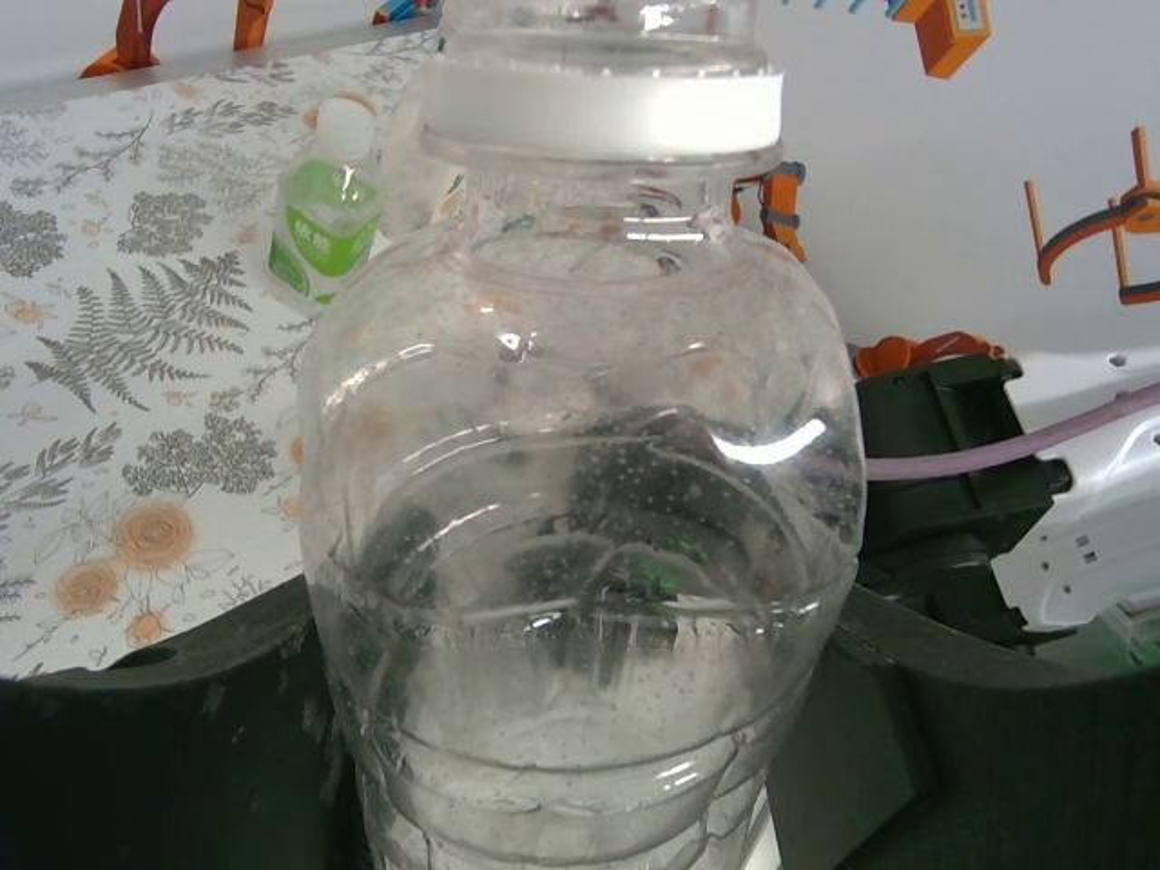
Q1. Does the white cap near [345, 127] measure less than 7 centimeters from side to side? True or false?
A1. true

Q2. How wide does the hand have to open to take the bottle near [328, 209] (cm)? Reply in plain English.
A2. A gripper closing on the bottle near [328, 209] needs an opening of about 6.3 centimeters.

Q3. How much distance lies between the green label near [283, 263] and the white cap near [345, 127], point to point (cm)? Reply in plain English.
A3. The direct distance between the green label near [283, 263] and the white cap near [345, 127] works out to 11.6 centimeters.

